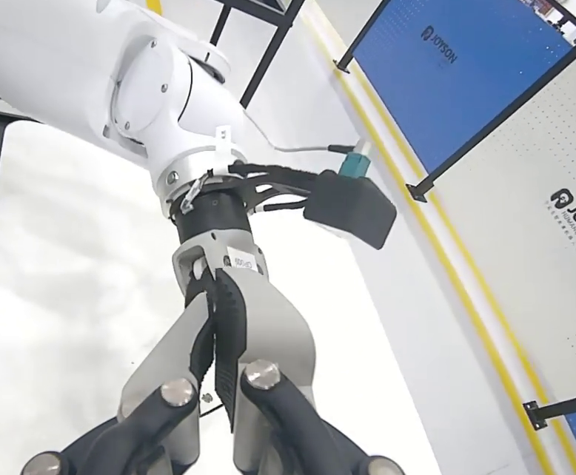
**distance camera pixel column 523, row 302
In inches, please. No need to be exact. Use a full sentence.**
From the lens, pixel column 523, row 302 is about 73 inches away.

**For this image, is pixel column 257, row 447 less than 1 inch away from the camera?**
nope

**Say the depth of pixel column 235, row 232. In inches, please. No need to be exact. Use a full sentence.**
Seen from the camera, pixel column 235, row 232 lies at a depth of 11 inches.

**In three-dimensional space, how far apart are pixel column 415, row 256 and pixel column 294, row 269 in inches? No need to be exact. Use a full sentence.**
From pixel column 415, row 256 to pixel column 294, row 269 it is 61 inches.

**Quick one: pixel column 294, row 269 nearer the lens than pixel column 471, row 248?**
yep

